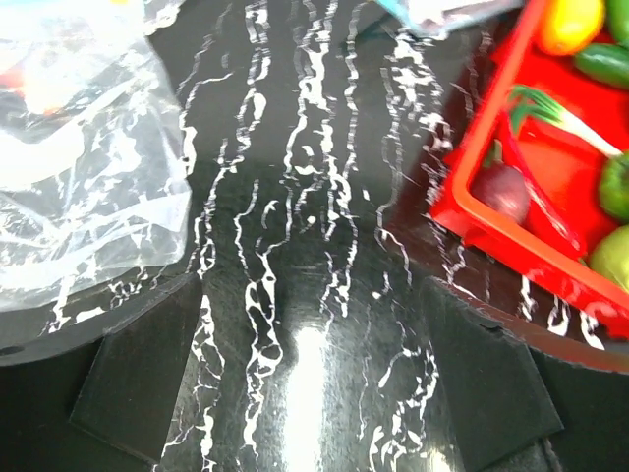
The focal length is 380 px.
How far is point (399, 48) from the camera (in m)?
0.412
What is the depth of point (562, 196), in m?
0.404
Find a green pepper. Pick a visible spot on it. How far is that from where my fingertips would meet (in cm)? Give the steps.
Where the fingertips would meet: at (311, 289), depth: about 14.9 cm
Green pepper: at (610, 204), depth: about 38.8 cm
Ahead = object depth - fingertip depth = 38.8 - 14.9 = 23.9 cm
Right of the fingertips: about 30.4 cm
Down from the fingertips: about -5.6 cm
Distance = sqrt(ahead^2 + right^2 + down^2) = sqrt(23.9^2 + 30.4^2 + (-5.6)^2) = 39.1 cm
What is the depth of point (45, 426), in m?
0.065
